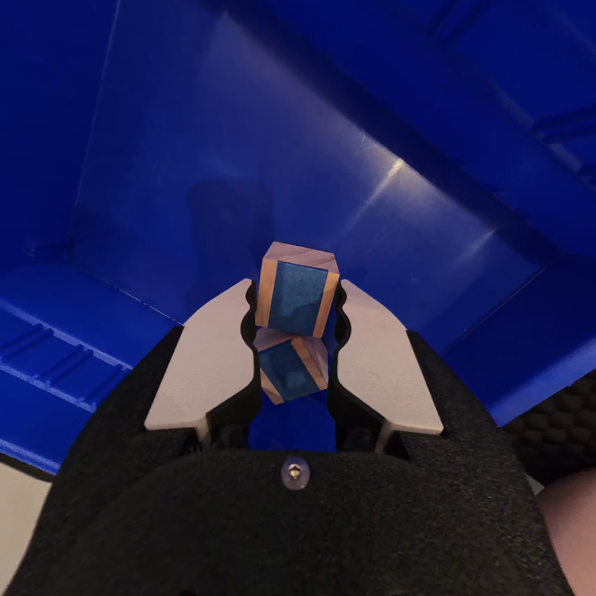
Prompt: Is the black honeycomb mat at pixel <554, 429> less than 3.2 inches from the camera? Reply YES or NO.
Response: NO

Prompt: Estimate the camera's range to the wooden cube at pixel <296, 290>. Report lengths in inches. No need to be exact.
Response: about 5 inches

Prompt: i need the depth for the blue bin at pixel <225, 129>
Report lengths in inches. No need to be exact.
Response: about 5 inches

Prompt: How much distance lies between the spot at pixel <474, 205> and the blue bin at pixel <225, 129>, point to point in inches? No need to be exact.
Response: about 6 inches

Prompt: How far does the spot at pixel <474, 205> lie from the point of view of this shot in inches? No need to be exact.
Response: about 5 inches

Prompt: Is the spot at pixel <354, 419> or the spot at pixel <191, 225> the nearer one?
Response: the spot at pixel <354, 419>

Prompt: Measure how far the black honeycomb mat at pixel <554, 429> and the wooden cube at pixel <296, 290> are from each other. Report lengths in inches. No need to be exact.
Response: about 8 inches

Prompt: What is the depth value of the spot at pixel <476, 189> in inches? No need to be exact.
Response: about 5 inches

